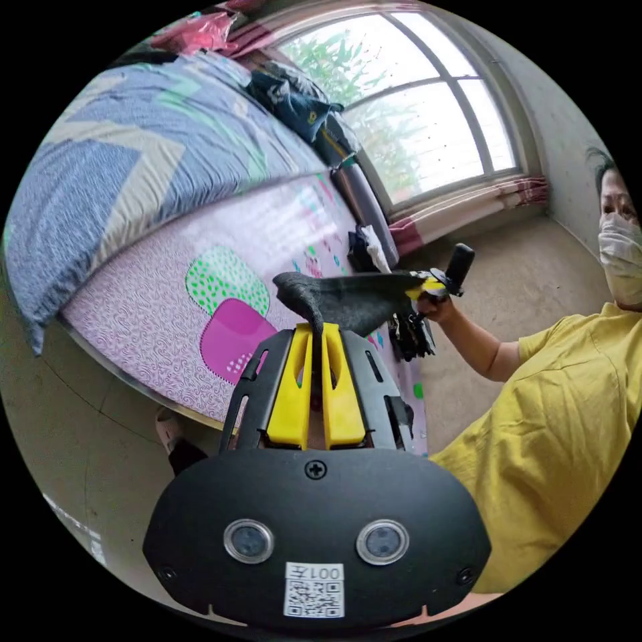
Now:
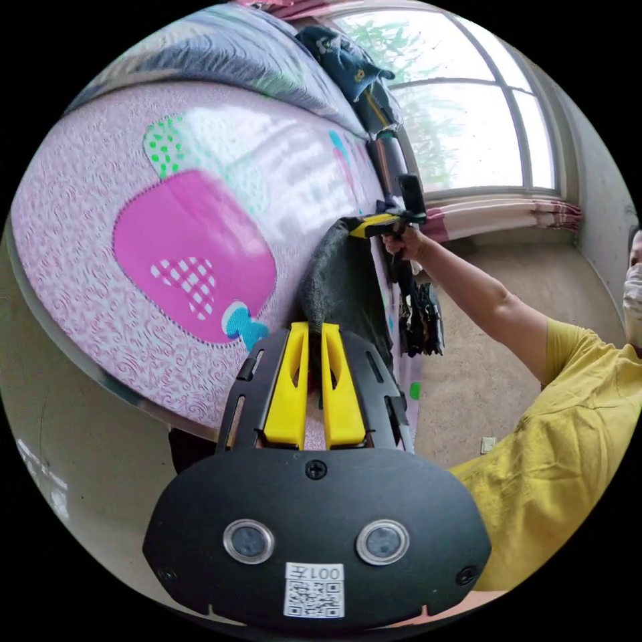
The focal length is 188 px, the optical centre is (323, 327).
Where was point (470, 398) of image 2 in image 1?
[469, 386]
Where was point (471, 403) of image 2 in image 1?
[471, 391]
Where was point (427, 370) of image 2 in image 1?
[426, 370]
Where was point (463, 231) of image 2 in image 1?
[435, 233]
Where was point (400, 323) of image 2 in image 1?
[390, 334]
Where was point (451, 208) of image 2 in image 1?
[421, 215]
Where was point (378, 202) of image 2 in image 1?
[350, 234]
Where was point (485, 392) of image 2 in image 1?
[482, 378]
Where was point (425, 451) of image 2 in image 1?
[438, 443]
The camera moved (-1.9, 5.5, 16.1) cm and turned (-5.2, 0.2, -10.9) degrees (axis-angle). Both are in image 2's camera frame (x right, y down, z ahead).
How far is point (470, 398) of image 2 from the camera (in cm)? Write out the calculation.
In image 1: (469, 386)
Lens distortion: too large to triangulate
Depth by eye ≈ 103.8 cm
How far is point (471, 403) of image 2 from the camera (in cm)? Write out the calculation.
In image 1: (471, 391)
Lens distortion: too large to triangulate
Depth by eye ≈ 101.4 cm
